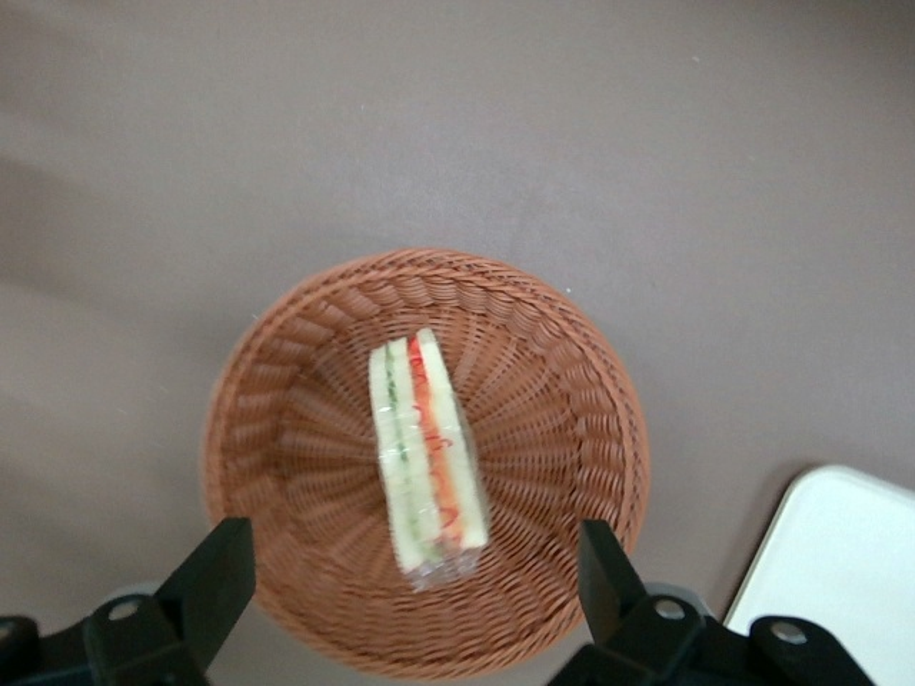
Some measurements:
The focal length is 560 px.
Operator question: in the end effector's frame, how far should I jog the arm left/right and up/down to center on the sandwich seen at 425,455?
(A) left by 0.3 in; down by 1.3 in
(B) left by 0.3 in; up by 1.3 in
A
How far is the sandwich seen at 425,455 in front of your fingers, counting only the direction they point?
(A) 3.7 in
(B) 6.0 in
B
